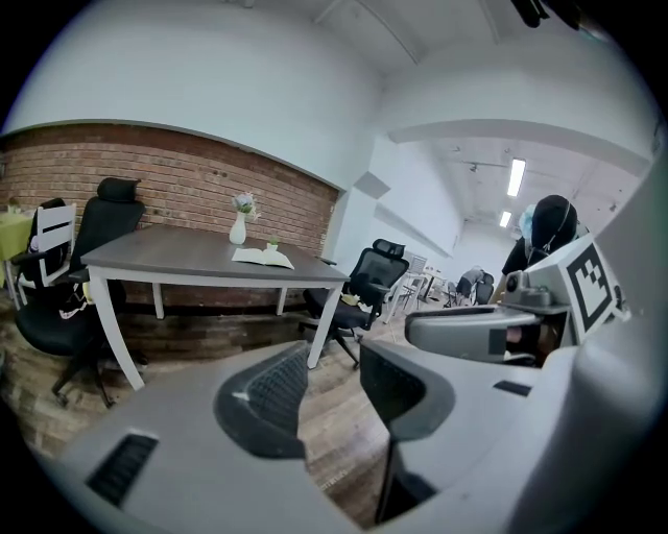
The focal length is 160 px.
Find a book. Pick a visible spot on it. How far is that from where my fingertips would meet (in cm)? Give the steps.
Where the fingertips would meet: at (346, 339), depth ≈ 11.0 cm
Book: at (267, 257), depth ≈ 80.0 cm
Ahead = object depth - fingertip depth = 80.0 - 11.0 = 69.0 cm
Right of the fingertips ≈ -36.8 cm
Down from the fingertips ≈ -10.6 cm
Straight-line distance = √(ahead² + right² + down²) = √(69.0² + (-36.8)² + (-10.6)²) = 78.9 cm
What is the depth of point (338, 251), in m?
1.665
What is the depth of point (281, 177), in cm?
123.2
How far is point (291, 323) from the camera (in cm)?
155.0
